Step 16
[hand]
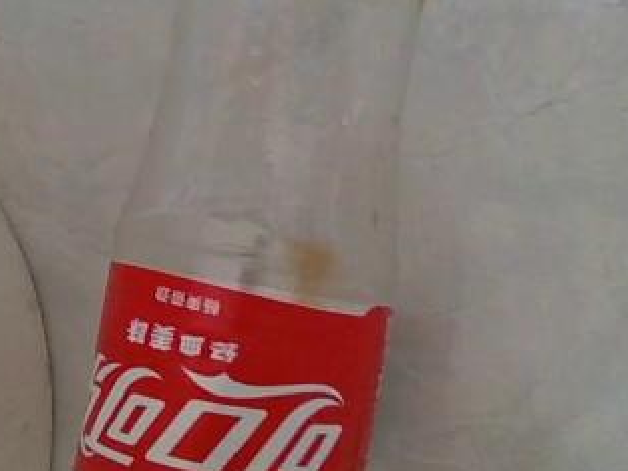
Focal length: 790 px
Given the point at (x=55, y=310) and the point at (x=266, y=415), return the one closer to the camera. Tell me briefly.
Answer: The point at (x=266, y=415) is nearer the lens.
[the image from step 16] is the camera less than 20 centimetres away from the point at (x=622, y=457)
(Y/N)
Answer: Y.
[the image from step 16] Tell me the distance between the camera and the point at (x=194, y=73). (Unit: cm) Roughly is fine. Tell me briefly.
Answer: 22 centimetres from the camera.
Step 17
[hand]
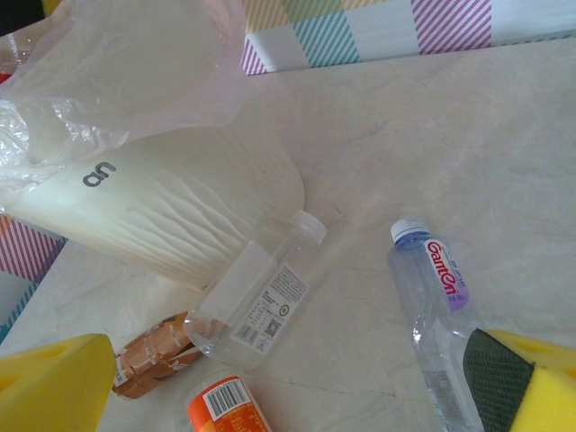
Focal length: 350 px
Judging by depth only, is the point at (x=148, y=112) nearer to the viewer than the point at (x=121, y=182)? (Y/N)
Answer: Y.
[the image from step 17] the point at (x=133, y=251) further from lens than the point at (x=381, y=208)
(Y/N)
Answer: N.
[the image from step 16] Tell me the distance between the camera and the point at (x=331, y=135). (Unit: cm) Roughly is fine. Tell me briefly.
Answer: Maybe 20 centimetres.
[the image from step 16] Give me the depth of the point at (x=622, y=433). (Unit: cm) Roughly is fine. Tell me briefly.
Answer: It's about 17 centimetres away.
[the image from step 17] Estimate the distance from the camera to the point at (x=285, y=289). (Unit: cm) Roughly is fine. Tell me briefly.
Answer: Maybe 35 centimetres.
